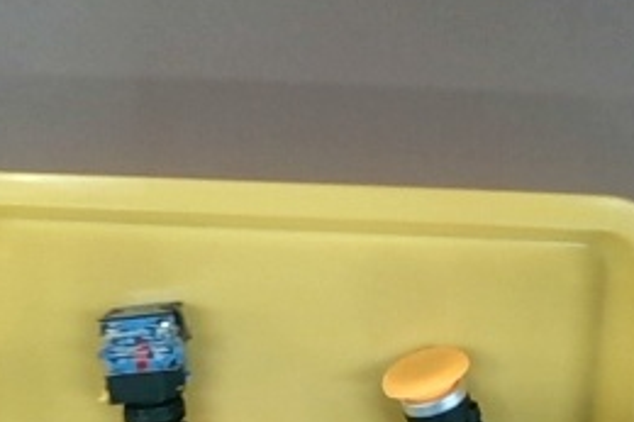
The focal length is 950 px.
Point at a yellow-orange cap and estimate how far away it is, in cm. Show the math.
Position in the image: (420, 376)
Endpoints: (383, 390), (469, 361)
Size in the image = sqrt((469 - 383)^2 + (390 - 361)^2) = 91 px
Real size ≈ 3.8 cm
Depth = focal length * real size / size in the image = 950 * 3.8 / 91 = 39.7 cm
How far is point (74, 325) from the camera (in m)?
0.435
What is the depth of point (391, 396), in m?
0.403
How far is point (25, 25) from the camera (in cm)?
41.4
